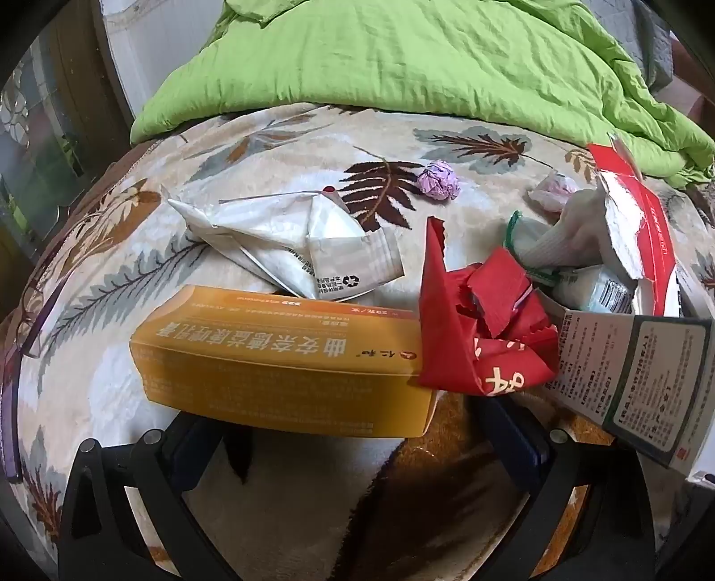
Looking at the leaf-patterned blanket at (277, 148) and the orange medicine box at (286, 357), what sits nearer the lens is the orange medicine box.
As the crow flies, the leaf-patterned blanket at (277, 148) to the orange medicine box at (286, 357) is 0.204 meters.
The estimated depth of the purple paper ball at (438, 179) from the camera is 0.162 meters.
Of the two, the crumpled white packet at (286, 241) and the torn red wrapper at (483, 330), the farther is the crumpled white packet.
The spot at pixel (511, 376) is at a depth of 0.066 meters.
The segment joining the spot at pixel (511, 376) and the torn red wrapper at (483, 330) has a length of 0.017 meters.
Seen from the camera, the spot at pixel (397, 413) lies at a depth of 0.071 meters.
